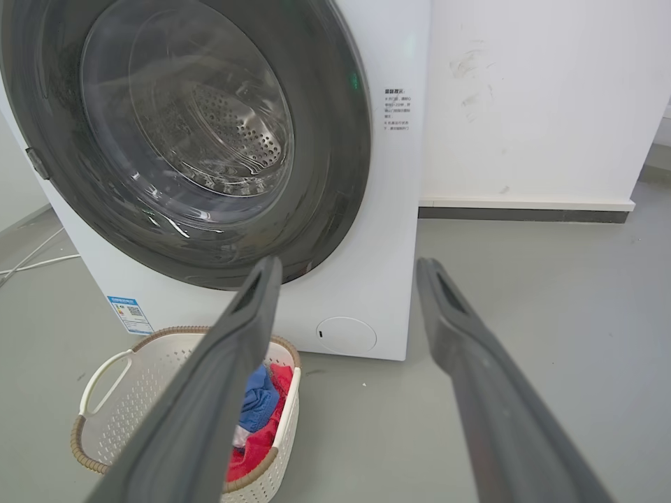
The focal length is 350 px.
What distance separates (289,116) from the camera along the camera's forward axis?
400 mm

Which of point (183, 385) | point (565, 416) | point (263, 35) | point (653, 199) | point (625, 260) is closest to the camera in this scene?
point (183, 385)

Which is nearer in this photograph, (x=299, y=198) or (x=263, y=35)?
(x=263, y=35)

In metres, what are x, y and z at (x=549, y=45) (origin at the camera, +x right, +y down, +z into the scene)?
(0.517, -0.500, 0.805)

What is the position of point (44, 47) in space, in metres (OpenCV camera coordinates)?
(-0.352, -0.246, 0.404)

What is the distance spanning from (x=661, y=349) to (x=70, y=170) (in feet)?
3.614

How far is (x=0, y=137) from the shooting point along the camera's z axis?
108.4 cm

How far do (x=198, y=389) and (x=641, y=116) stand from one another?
3.954ft

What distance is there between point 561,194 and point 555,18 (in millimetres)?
470

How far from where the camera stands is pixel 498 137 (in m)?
0.945

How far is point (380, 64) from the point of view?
368mm

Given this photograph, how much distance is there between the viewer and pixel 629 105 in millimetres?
848

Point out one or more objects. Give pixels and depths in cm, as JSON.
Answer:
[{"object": "door", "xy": [337, 161], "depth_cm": 39.5}]

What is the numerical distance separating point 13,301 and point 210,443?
124.7 centimetres

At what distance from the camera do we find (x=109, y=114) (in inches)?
19.48

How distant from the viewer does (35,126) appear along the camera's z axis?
458mm

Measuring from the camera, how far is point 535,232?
102.2 cm

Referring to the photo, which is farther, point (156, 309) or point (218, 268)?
point (156, 309)
